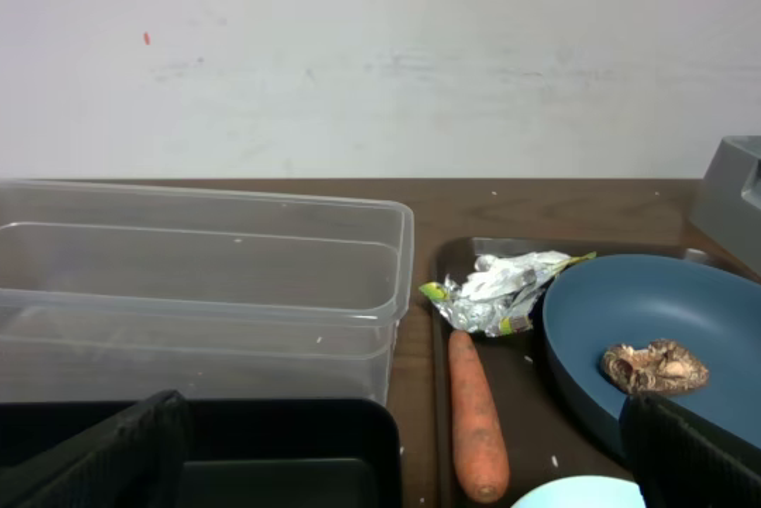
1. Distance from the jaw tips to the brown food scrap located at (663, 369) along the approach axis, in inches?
approximately 6.5 inches
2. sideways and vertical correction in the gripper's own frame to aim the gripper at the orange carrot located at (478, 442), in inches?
right: 1.5 inches, down: 5.0 inches
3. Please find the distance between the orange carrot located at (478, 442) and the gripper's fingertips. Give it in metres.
approximately 0.170 metres
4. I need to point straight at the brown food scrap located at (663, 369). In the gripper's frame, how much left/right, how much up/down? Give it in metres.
right: 0.165 metres, down: 0.126 metres
